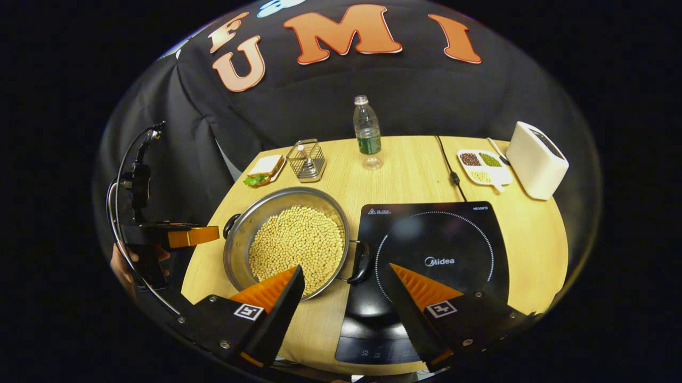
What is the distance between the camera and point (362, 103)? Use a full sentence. By my estimate, point (362, 103) is 329 millimetres from the camera.
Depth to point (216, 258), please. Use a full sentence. From the lens, point (216, 258) is about 345 millimetres away.
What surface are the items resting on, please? They are resting on a light wooden table.
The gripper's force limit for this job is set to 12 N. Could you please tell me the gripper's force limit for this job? The gripper's force limit for this job is 12 N.
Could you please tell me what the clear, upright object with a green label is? A plastic bottle.
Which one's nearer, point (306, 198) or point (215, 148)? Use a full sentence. Looking at point (306, 198) and point (215, 148), the camera sits closer to point (306, 198).
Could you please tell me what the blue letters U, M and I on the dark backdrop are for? The letters U, M and I are actually orange rather than blue, and they appear to spell out "UMI" on the backdrop.
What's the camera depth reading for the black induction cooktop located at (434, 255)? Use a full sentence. The camera's distance to the black induction cooktop located at (434, 255) comes out to 216 millimetres.
